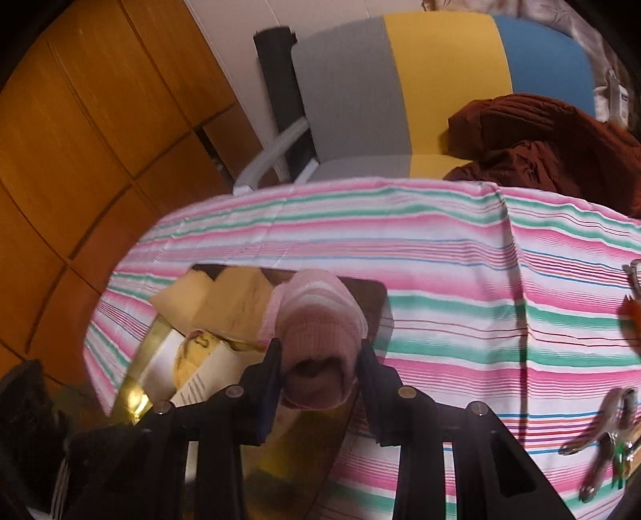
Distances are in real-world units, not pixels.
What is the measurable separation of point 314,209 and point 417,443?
13.99 inches

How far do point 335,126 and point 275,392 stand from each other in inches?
36.61

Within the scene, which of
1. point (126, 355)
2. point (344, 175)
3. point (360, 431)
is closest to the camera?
point (360, 431)

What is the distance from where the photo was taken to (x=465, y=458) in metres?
0.048

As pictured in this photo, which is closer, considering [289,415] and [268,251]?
[289,415]

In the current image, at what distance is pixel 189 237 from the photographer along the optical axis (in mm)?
488

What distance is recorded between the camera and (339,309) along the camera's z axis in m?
0.111

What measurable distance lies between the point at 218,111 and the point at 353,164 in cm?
77.7

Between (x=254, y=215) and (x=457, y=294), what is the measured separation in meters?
0.355

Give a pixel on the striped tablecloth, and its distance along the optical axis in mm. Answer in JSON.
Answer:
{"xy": [461, 320], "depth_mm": 195}

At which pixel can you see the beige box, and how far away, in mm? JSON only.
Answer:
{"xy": [208, 380], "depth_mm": 161}

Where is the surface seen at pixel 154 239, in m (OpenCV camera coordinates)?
(-0.472, -0.119, 0.587)

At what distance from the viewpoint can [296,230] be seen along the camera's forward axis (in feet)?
1.161

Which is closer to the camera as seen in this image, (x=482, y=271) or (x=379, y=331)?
(x=379, y=331)

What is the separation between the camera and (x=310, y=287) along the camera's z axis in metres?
0.121

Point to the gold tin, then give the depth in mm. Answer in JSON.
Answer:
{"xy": [136, 396], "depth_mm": 230}

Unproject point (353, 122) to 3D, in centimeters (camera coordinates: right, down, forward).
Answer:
(12.1, -56.3, 74.3)

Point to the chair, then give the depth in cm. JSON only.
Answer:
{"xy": [421, 88], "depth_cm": 54.8}

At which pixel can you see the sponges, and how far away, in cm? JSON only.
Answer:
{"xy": [224, 300], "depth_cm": 23.4}

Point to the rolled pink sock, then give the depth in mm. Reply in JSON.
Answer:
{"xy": [317, 340], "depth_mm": 96}

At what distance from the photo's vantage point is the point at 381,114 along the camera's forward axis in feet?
2.216

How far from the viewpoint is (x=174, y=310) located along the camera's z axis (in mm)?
249

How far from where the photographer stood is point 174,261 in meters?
0.452
